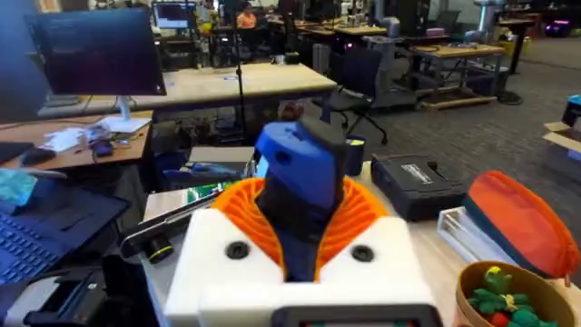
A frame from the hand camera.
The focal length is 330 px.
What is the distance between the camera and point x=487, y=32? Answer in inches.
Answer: 190.4
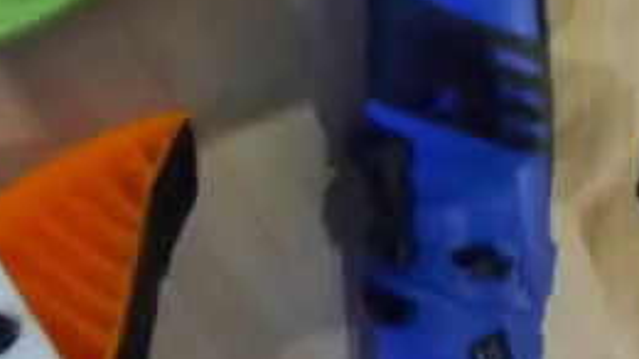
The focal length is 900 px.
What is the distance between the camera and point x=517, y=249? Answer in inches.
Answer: 7.7
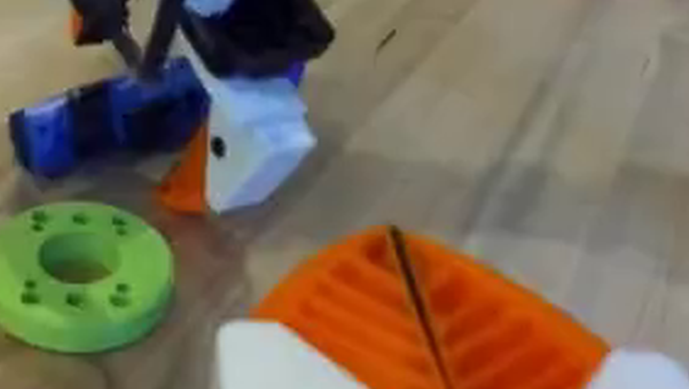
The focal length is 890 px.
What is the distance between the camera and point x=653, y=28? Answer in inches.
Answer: 31.3
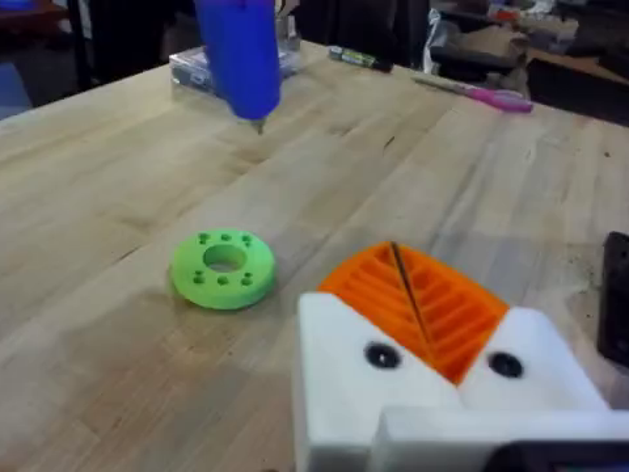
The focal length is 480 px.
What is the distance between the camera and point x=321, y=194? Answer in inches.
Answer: 21.4
